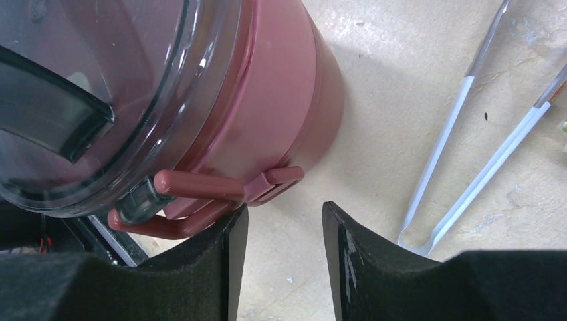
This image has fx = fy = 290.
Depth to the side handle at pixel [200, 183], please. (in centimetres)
About 10.6 centimetres
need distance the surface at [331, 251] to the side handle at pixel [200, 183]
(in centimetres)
About 6.1 centimetres
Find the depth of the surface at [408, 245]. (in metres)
About 0.224 metres
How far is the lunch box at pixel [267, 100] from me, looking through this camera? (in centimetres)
About 12.8 centimetres
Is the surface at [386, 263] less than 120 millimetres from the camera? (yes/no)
Yes
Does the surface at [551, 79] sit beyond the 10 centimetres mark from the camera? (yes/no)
Yes
